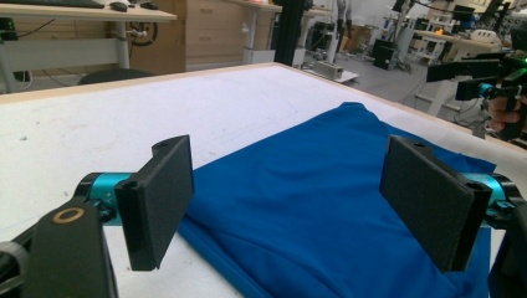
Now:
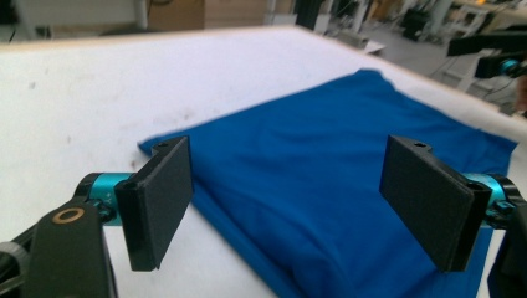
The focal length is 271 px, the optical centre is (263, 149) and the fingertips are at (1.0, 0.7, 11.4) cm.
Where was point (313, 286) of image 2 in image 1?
out of view
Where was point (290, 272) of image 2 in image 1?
out of view
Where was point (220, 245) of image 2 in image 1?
[231, 295]
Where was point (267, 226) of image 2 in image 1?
[278, 271]
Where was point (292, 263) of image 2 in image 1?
out of view
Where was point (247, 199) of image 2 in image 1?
[254, 243]
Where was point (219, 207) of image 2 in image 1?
[227, 255]
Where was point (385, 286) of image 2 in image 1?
out of view
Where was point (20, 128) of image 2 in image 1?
[13, 185]
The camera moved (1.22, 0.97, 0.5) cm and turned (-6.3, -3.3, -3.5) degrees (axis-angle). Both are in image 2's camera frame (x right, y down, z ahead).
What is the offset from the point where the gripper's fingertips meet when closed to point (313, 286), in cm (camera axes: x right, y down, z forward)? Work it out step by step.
In image 1: out of view, so can't triangulate
Depth by eye ~ 14.3 cm
Right of the camera = (x - centre x) * depth / focal length = (313 - 263) * 14.3 / 271 = 2.6 cm
Down from the camera = (y - centre y) * depth / focal length = (286 - 149) * 14.3 / 271 = 7.2 cm
Offset = (right, down, depth) - fingertips = (2.6, 7.2, 14.3) - (1.0, 0.7, 11.4) = (1.6, 6.5, 2.9) cm
Is that point where the fingertips would close? no
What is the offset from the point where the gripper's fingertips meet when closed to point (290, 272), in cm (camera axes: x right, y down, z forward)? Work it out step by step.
In image 1: out of view, so can't triangulate
Depth by eye ~ 15.2 cm
Right of the camera = (x - centre x) * depth / focal length = (290 - 263) * 15.2 / 271 = 1.5 cm
Down from the camera = (y - centre y) * depth / focal length = (272 - 149) * 15.2 / 271 = 6.9 cm
Offset = (right, down, depth) - fingertips = (1.5, 6.9, 15.2) - (1.0, 0.7, 11.4) = (0.5, 6.2, 3.8) cm
Is that point where the fingertips would close? no
